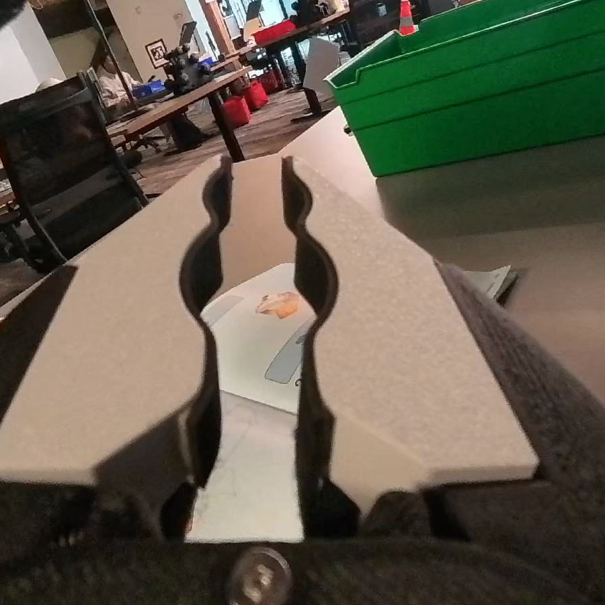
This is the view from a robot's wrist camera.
Let me know the depth of the instruction sheet @ [265, 335]. Tell me briefly.

Roughly 30 centimetres.

Which is closer to the camera if you compare the surface at [302, 304] and the surface at [146, 278]? Tell me briefly.

Looks like the surface at [146, 278].

Work out whether the surface at [526, 66] or the surface at [512, 237] is the more distant one. Answer in a sentence.

It's the surface at [526, 66].

Which is nearest the camera out of the surface at [188, 313] and the surface at [130, 567]? Answer in a sentence.

That would be the surface at [130, 567].

what depth is the surface at [233, 514] at
Tell me briefly.

Close to 21 centimetres.

